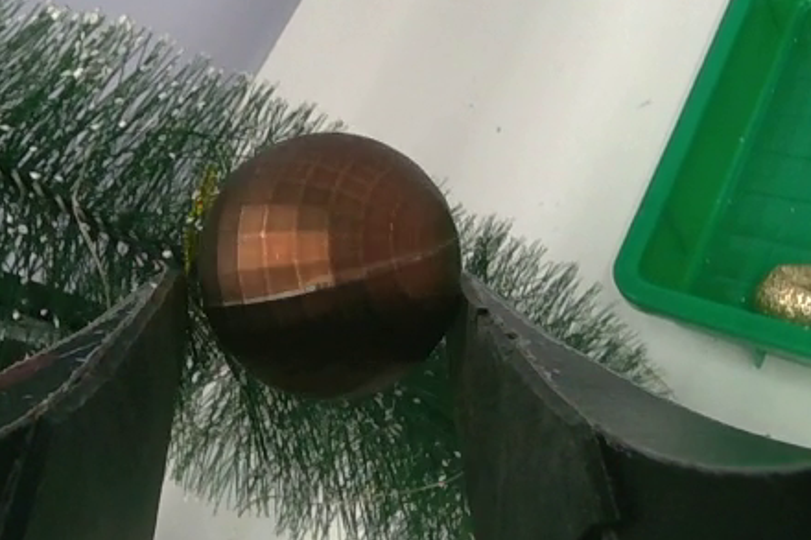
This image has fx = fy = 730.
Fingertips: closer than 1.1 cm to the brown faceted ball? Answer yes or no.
No.
